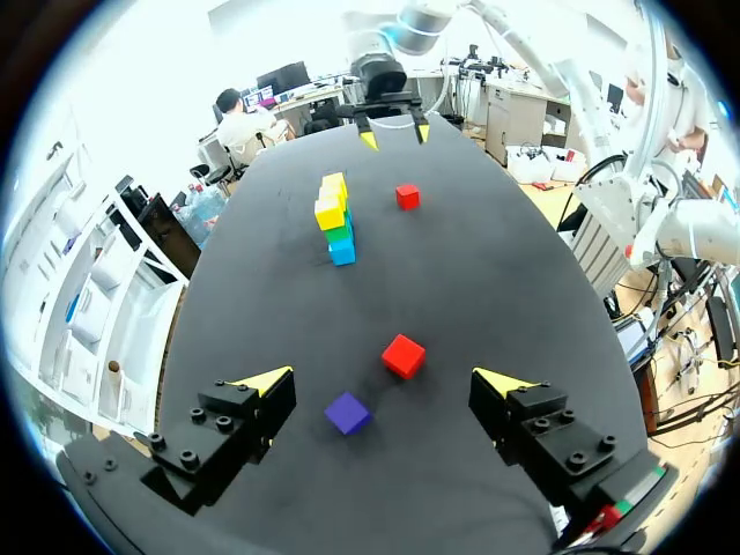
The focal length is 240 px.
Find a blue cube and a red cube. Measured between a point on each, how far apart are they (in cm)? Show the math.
Blue cube: at (340, 249), depth ≈ 32.0 cm
Red cube: at (405, 355), depth ≈ 22.5 cm
Gap across the image ≈ 13.8 cm
Depth gap = 32.0 - 22.5 = 9.5 cm
Distance = √(gap across the image² + depth gap²) = √(13.8² + 9.5²) = 16.8 cm
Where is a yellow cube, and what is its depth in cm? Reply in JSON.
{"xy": [327, 208], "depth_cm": 28.1}
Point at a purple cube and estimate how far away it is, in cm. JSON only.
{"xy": [348, 413], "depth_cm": 19.6}
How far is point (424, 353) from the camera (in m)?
0.229
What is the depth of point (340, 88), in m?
1.841
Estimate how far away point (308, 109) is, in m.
2.178
